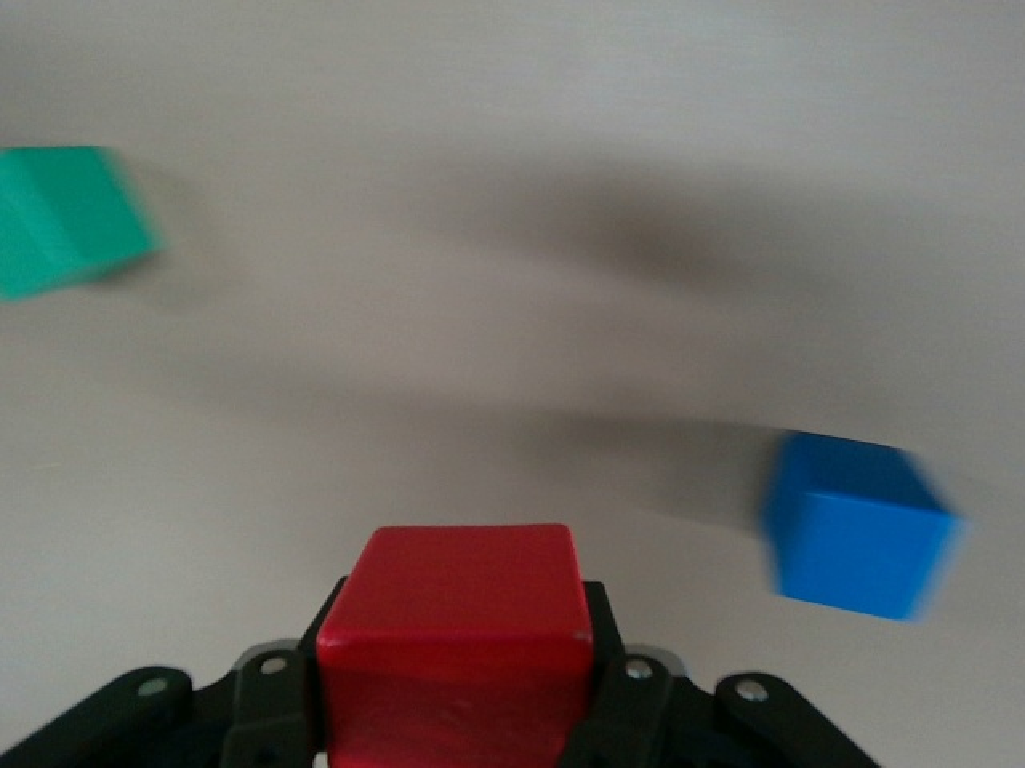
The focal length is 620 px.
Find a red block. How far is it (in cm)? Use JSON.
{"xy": [452, 618], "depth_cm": 11.9}
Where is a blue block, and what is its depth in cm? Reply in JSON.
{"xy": [856, 525], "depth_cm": 22.1}
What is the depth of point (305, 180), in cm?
26.5
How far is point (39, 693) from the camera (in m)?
0.47
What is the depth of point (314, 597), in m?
0.36
